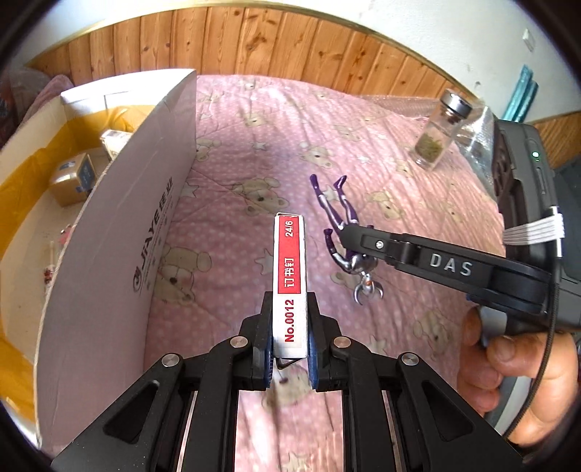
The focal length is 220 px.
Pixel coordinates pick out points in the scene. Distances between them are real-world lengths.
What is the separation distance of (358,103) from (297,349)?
632 millimetres

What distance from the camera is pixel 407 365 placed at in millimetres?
61

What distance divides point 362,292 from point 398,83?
2.154 ft

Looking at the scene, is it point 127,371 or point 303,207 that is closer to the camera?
point 127,371

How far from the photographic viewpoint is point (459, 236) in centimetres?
30.2

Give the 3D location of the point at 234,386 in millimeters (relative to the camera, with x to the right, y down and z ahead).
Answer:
(-18, 49, 63)

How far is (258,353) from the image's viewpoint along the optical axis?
0.07m

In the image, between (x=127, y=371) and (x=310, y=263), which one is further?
(x=310, y=263)

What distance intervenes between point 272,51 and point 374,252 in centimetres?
56.7

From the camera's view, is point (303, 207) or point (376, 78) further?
point (376, 78)

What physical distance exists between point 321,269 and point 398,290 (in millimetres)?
92

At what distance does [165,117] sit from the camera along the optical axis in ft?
0.43

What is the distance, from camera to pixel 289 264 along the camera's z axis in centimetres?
9.8

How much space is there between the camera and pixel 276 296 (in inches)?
3.58

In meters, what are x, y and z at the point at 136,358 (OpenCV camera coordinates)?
(-0.103, 0.080, 0.111)

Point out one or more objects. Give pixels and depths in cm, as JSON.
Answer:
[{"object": "open cardboard box", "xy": [120, 232], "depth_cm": 9.4}, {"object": "wooden headboard", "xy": [291, 47], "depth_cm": 41.3}]

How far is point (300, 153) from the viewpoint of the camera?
1.018ft

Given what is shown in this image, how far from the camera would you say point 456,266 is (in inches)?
2.91
